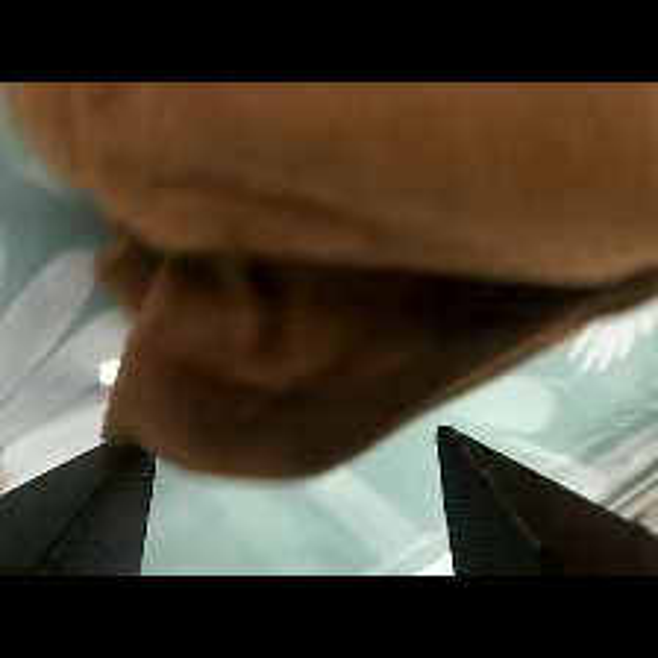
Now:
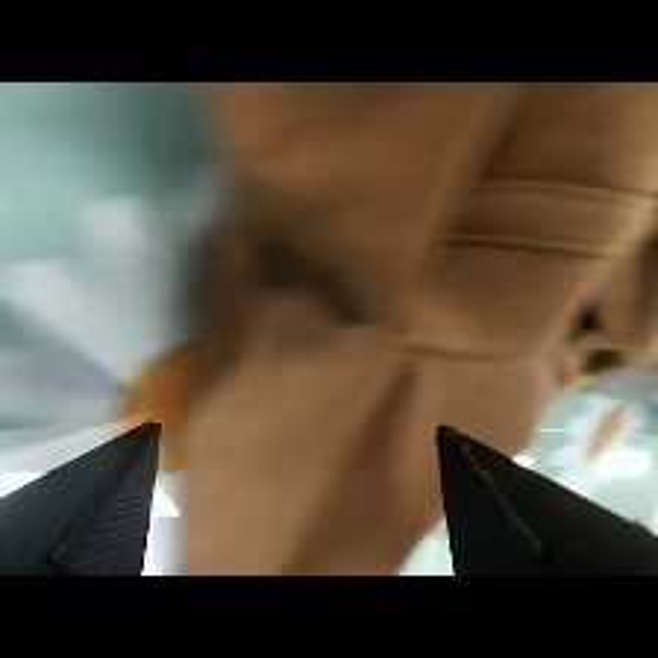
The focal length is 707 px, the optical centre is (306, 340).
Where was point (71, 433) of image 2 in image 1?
out of view
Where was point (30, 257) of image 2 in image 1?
out of view
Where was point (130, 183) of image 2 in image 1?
out of view
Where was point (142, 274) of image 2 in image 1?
out of view
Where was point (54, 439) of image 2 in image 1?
out of view
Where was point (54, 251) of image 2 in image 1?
out of view
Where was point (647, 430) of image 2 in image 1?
out of view
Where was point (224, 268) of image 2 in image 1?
out of view
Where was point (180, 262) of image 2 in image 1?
out of view
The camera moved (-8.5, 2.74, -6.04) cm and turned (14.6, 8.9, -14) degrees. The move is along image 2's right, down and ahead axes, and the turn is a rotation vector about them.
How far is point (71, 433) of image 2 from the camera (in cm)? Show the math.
Match in image 1: out of view, so can't triangulate
Depth: about 16.5 cm
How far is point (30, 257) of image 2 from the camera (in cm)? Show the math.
Match in image 1: out of view, so can't triangulate
Depth: about 14.2 cm
